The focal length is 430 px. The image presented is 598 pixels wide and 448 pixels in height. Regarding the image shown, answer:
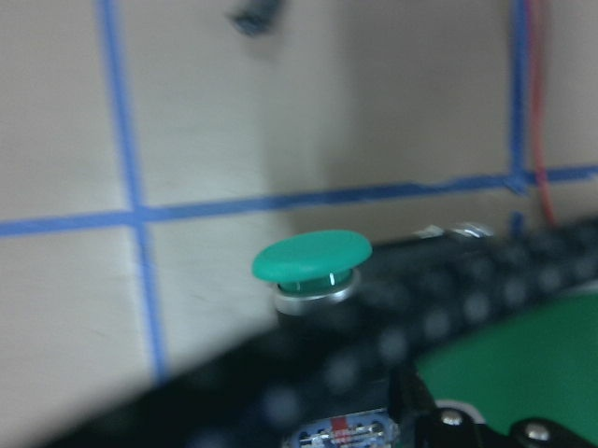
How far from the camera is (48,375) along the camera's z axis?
0.965 feet

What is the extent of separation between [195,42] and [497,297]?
0.691 ft

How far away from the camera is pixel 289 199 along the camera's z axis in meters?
0.267

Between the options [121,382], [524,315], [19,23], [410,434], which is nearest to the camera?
[410,434]

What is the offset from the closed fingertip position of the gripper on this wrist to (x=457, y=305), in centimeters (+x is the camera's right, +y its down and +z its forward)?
(5.4, -2.3, 2.4)

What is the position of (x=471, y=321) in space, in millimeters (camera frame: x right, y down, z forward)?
(74, 42, 188)

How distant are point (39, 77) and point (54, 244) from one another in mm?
101

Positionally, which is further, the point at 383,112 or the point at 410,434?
the point at 383,112

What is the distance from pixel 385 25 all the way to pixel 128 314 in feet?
0.787

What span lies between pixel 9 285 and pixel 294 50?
0.766 feet

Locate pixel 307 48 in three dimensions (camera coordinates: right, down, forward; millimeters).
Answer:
(4, -104, 252)

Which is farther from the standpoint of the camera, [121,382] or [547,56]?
[121,382]

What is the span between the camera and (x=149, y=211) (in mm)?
269

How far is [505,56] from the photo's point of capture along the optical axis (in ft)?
0.839

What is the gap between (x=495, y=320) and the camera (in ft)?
0.645

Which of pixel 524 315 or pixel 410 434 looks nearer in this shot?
pixel 410 434

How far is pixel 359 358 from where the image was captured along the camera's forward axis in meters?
0.152

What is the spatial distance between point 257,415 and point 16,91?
24.0cm

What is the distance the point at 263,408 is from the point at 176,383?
0.108ft

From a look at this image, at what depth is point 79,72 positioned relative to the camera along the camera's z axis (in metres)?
0.252

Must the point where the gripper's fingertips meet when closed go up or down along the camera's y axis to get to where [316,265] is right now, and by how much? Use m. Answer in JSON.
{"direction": "up", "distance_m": 0.042}

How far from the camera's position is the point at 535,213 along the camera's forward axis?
27.7 cm

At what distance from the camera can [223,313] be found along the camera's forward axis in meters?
0.279

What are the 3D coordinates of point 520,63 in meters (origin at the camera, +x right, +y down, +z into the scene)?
(0.130, -0.097, 0.257)

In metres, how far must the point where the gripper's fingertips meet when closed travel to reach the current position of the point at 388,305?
0.035

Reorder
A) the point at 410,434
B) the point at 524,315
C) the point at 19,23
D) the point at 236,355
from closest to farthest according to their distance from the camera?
the point at 410,434, the point at 236,355, the point at 524,315, the point at 19,23

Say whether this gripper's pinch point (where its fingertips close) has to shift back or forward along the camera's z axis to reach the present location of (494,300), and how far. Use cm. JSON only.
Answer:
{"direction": "forward", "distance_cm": 3.4}
